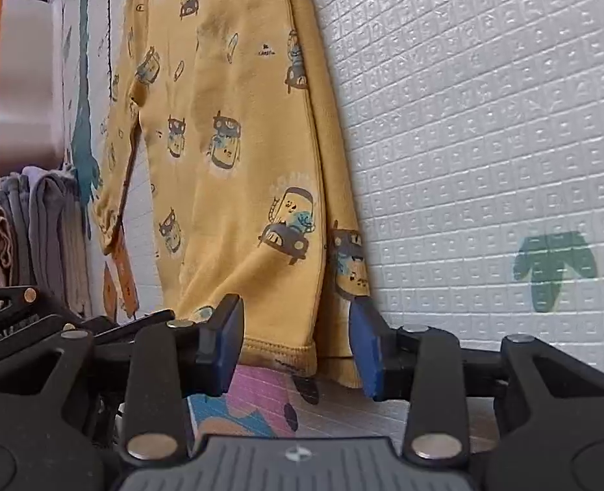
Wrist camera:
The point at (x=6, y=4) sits 76.6 cm from the camera.
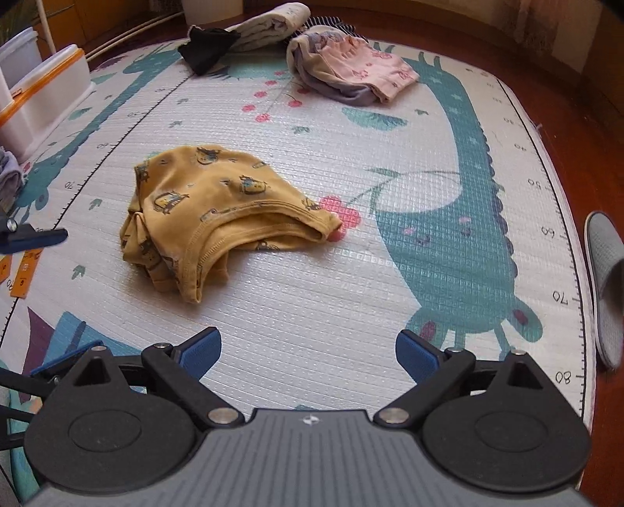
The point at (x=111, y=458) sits 3.6 cm from the camera.
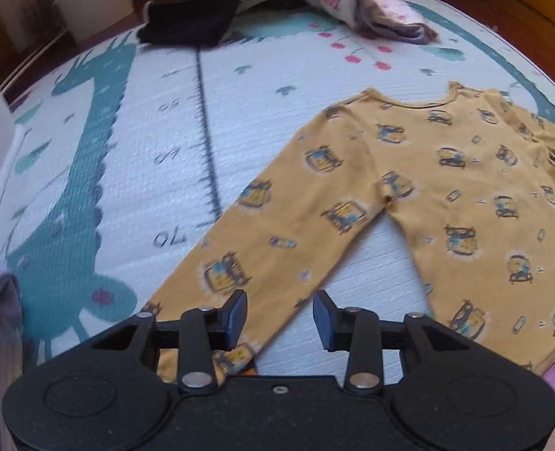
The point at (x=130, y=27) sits 62.7 cm from the camera.
